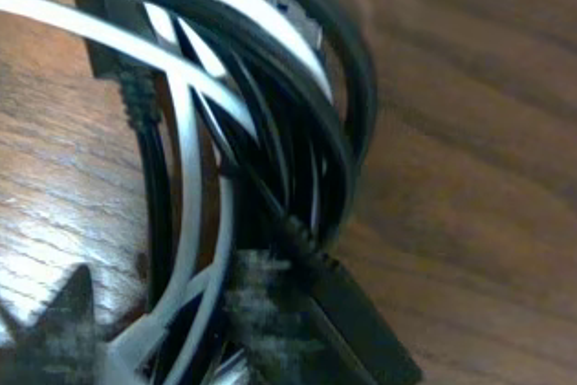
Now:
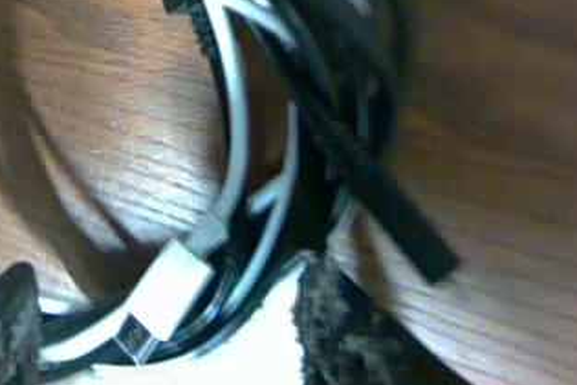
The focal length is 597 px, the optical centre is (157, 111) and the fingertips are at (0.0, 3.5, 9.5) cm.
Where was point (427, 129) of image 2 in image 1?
[355, 228]
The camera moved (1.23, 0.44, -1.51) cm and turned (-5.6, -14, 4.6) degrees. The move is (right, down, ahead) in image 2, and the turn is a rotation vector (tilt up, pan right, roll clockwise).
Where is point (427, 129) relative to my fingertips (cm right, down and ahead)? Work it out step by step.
Same point in image 1: (355, 228)
Lens distortion: small
Without the rotation = (355, 228) rotated by (5.6, 14, -4.6) degrees = (539, 155)
Shift in x = 539 - 427 = 112 px
Pixels from centre = 539 - 157 = 382 px
Depth = (focal length × move right - pixels from centre × move ahead) / shift = (597 × 1.23 - 382 × (-1.51)) / 112 = (734.31 - (-576.82)) / 112 = 1311.13 / 112 = 11.7 cm
Right of the camera = (x - centre x) × depth / focal length = (427 - 157) × 11.7 / 597 = 5.3 cm
Down from the camera = (y - centre y) × depth / focal length = (129 - 111) × 11.7 / 597 = 0.4 cm
Offset = (right, down, depth) - fingertips = (5.3, 0.4, 11.7) - (0.0, 3.5, 9.5) = (5.3, -3.1, 2.2) cm
Between the fingers? no
